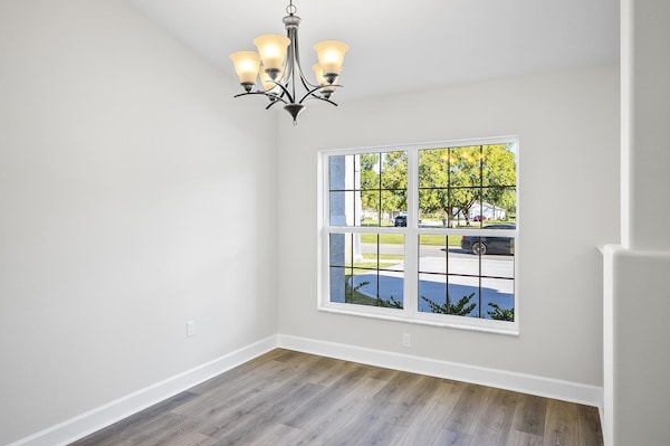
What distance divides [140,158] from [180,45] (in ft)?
3.18

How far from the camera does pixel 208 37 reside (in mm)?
3253

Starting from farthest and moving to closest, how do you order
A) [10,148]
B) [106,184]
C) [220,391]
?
[220,391], [106,184], [10,148]

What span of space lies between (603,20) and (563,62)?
0.45 meters

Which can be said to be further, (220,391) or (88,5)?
(220,391)

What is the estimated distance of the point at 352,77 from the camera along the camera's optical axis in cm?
358

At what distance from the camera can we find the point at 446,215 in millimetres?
3691

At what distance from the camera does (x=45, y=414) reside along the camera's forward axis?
247 cm

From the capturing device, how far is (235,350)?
3852 millimetres

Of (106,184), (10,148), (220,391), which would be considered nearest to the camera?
(10,148)

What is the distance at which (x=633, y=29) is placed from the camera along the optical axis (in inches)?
58.7

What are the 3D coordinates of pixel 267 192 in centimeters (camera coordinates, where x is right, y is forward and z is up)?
(-66, 425, 29)

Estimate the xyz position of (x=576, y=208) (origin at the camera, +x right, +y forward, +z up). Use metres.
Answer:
(1.70, 3.12, 0.10)

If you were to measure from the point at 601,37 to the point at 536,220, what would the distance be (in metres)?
1.25

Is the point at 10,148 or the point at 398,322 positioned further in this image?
the point at 398,322

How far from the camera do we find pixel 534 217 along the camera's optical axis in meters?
3.26

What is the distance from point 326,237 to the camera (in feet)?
14.0

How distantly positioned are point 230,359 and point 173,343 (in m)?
0.66

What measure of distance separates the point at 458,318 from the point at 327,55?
2445 millimetres

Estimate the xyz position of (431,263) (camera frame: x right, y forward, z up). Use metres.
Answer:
(0.82, 3.77, -0.34)

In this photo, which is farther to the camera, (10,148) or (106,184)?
(106,184)

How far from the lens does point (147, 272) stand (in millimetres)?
3074

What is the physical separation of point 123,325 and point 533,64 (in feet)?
10.9
